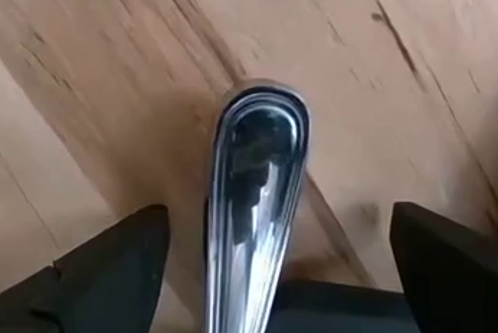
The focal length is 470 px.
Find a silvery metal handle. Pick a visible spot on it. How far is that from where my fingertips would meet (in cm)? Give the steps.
Where the fingertips would meet: pixel (284, 220), depth ~ 10.9 cm
Silvery metal handle: pixel (262, 131), depth ~ 9.5 cm
Ahead = object depth - fingertip depth = 9.5 - 10.9 = -1.4 cm
Right of the fingertips ~ -0.6 cm
Down from the fingertips ~ -2.0 cm
Distance = sqrt(ahead**2 + right**2 + down**2) = sqrt((-1.4)**2 + (-0.6)**2 + (-2.0)**2) = 2.5 cm
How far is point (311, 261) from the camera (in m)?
0.122
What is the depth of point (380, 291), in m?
0.123
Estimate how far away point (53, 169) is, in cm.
11.1
